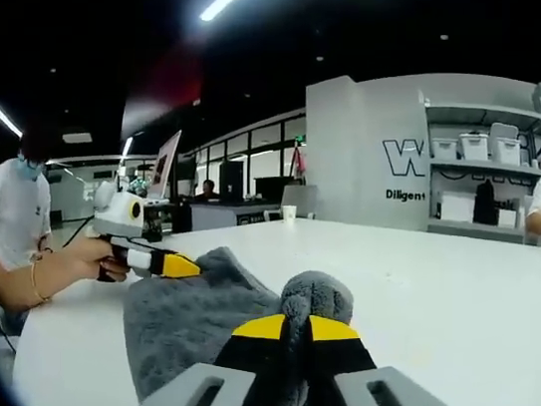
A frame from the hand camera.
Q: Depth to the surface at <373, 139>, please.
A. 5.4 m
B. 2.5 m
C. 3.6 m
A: B.
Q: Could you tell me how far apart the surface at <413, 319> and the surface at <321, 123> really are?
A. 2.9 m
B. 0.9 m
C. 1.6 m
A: A.
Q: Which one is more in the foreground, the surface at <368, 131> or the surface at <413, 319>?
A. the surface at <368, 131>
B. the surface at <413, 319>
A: B.
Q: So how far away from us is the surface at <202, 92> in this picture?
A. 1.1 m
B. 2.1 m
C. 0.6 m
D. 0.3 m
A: C.
